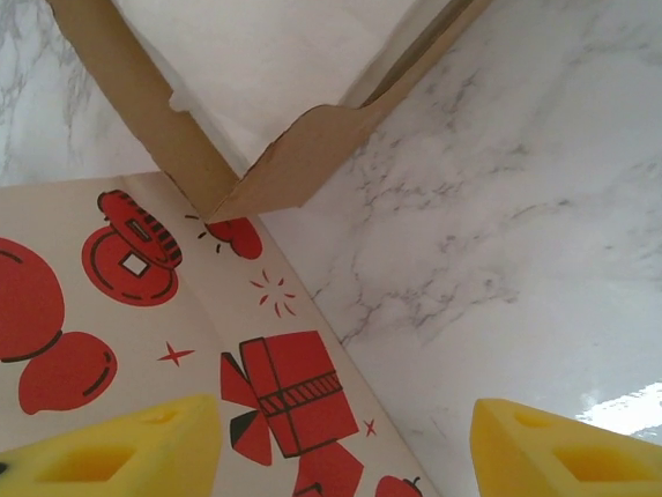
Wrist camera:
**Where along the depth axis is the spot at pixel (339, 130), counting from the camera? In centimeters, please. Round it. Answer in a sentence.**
Relative to the camera, the spot at pixel (339, 130) sits at a depth of 16cm.

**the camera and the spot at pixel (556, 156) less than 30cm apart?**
yes

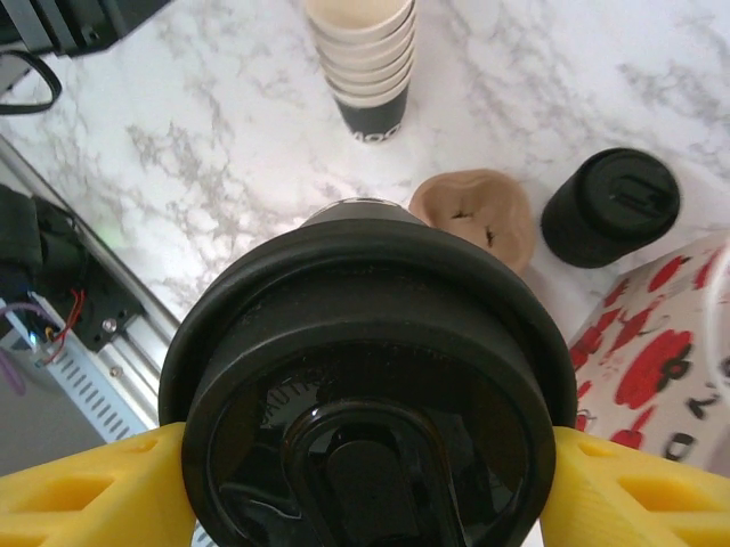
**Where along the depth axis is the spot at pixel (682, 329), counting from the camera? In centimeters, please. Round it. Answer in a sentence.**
Relative to the camera, the spot at pixel (682, 329) sits at a depth of 25cm.

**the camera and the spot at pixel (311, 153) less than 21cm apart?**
no

